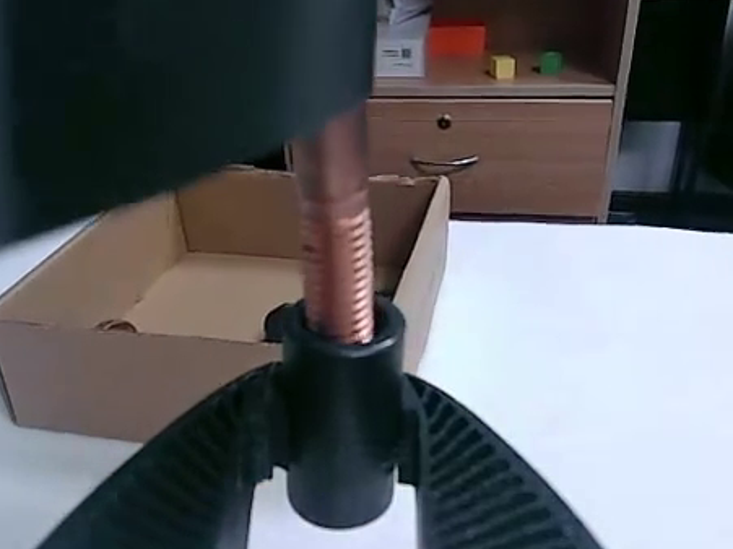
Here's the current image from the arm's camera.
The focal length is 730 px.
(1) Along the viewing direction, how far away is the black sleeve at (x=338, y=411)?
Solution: Roughly 11.6 centimeters.
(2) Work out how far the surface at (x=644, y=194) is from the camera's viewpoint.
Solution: It's about 226.8 centimeters away.
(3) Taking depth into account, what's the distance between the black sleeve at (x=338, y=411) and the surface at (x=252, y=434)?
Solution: Best guess: 1.4 centimeters.
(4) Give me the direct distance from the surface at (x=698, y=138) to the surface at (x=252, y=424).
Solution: My estimate is 221.5 centimeters.
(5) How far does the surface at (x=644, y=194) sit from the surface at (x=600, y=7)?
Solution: I'd say 111.0 centimeters.
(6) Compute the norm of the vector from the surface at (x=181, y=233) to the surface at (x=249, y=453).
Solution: Best guess: 31.6 centimeters.
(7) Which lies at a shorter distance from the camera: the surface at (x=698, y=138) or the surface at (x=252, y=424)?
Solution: The surface at (x=252, y=424).
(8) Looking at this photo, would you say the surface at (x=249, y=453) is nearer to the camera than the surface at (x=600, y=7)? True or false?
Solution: true
